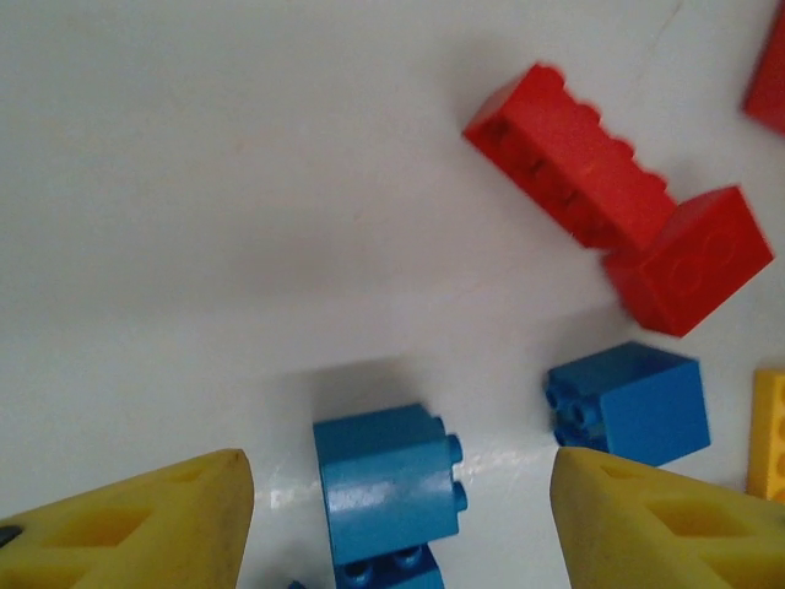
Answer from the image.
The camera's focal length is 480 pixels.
Is it untrue that the blue brick at [407, 569] is not left of the blue lego at [628, 401]? Yes
Which way, right or left in the image, would the blue brick at [407, 569] be shoved if the blue lego at [628, 401] were pushed straight into it? Left
